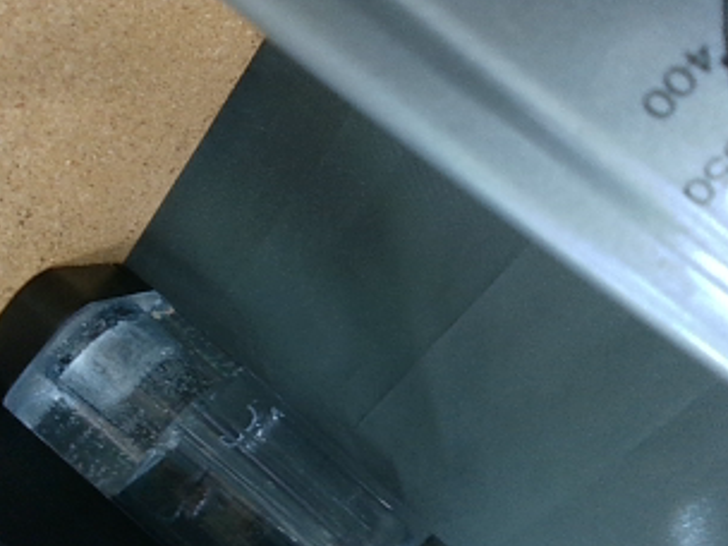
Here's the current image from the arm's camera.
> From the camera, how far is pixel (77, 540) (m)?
0.375
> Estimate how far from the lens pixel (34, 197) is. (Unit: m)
0.340
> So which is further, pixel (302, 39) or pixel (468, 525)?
pixel (468, 525)
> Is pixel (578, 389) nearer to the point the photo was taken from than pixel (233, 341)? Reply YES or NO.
YES
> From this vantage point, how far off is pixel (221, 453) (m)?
0.451
